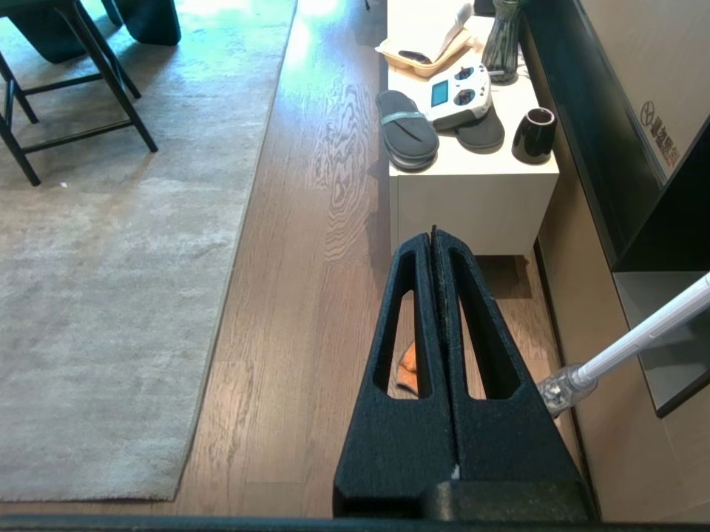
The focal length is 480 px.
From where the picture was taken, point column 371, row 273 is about 139.2 centimetres away.
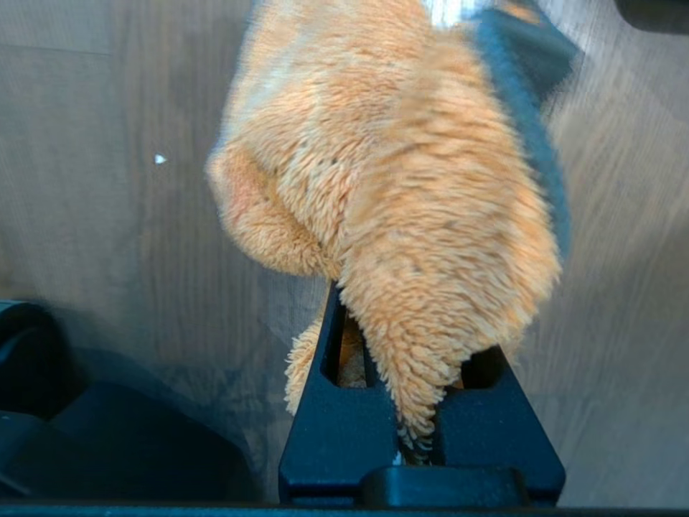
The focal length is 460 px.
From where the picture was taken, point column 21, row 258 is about 44.9 centimetres away.
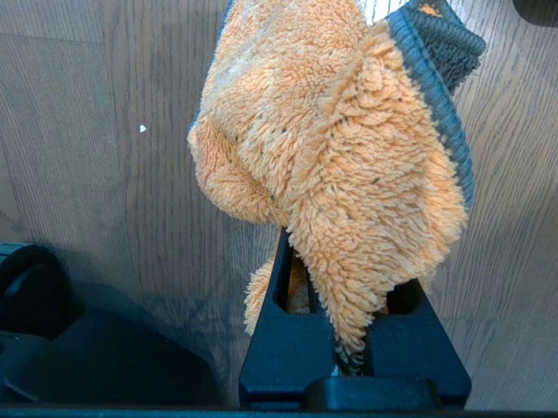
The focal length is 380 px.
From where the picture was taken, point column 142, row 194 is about 44.1 centimetres away.
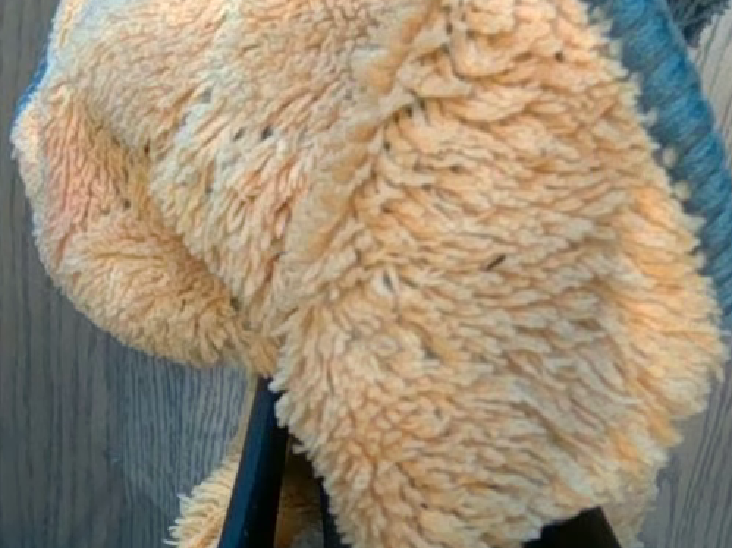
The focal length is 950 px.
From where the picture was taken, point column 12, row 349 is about 43.0 centimetres away.
